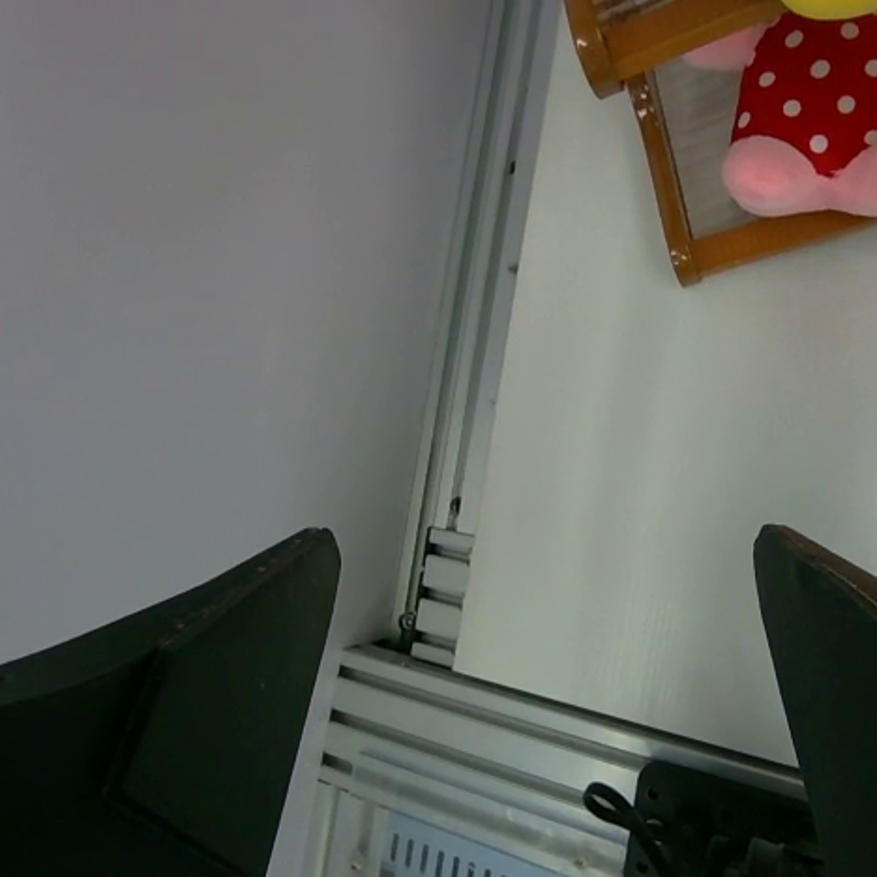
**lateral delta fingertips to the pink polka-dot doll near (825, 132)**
Right by 12.6 centimetres.

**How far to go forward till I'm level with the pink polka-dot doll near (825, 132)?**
23.9 centimetres.

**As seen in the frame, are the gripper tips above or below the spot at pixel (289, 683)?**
Above.

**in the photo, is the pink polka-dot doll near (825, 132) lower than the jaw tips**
No.

